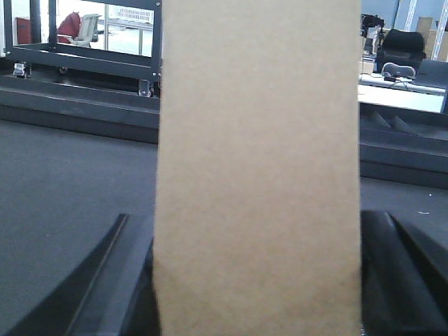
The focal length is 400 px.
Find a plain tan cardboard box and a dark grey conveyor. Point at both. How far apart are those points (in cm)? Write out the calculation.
Plain tan cardboard box: pixel (258, 135), depth ~ 9.7 cm
Dark grey conveyor: pixel (67, 183), depth ~ 71.7 cm
Difference in the image plane ~ 34.5 cm
Depth difference = 71.7 - 9.7 = 62.0 cm
Total distance = sqrt(difference in the image plane**2 + depth difference**2) = sqrt(34.5**2 + 62.0**2) = 71.0 cm
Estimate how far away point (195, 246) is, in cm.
9.3
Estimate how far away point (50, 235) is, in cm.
57.0
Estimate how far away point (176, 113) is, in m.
0.10
